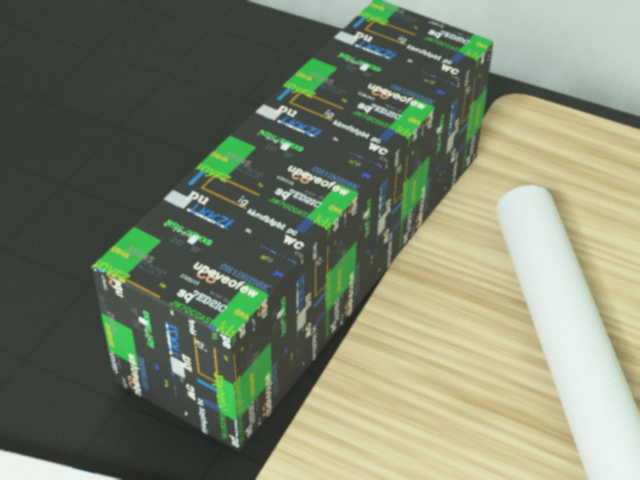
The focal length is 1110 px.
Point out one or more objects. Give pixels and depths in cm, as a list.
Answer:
- box (292, 220): 39.7 cm

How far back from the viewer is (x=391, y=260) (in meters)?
0.473

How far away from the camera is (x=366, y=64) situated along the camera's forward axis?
0.460 m

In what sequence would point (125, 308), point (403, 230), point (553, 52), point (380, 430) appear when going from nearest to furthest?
point (125, 308) < point (380, 430) < point (403, 230) < point (553, 52)

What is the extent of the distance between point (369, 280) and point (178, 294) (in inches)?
4.29

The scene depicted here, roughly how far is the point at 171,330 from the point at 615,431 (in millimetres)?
158

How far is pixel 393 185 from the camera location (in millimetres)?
437

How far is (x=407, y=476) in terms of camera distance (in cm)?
40.3

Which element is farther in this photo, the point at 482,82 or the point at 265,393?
the point at 482,82

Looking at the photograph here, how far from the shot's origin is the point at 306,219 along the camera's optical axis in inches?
15.66

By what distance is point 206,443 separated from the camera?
1.354 ft

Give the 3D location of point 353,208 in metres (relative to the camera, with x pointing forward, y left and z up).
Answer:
(0.410, -0.012, 0.012)

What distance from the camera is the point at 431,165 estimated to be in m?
0.468

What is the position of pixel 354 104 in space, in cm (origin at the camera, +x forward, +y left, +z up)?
(44.2, -1.4, 5.4)

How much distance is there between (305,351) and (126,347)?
6.8 centimetres

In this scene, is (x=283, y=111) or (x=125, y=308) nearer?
(x=125, y=308)

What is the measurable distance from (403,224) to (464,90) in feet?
0.202

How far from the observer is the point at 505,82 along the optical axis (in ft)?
1.842
